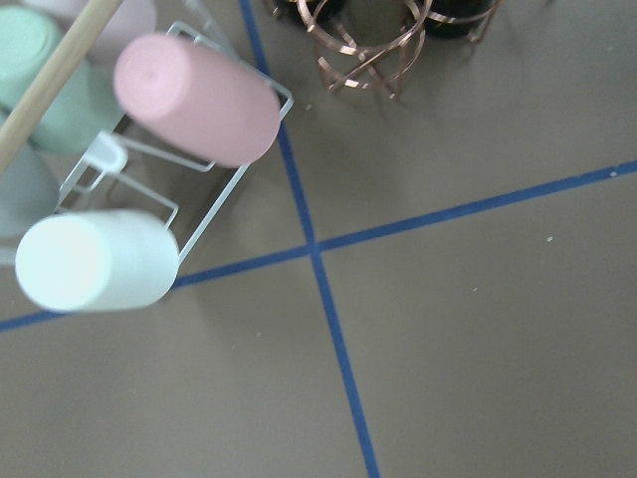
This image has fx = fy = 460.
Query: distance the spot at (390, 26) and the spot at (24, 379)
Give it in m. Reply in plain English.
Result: It's about 0.473 meters.
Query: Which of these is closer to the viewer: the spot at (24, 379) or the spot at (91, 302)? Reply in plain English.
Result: The nearer one is the spot at (91, 302).
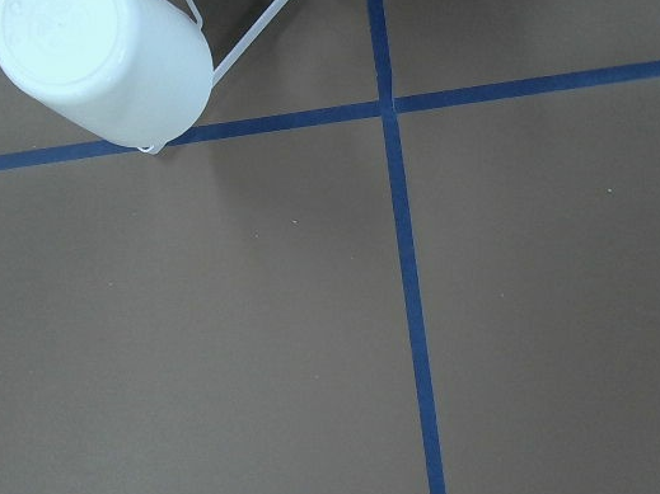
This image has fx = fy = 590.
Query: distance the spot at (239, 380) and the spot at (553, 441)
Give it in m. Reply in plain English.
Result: It's about 0.202 meters.
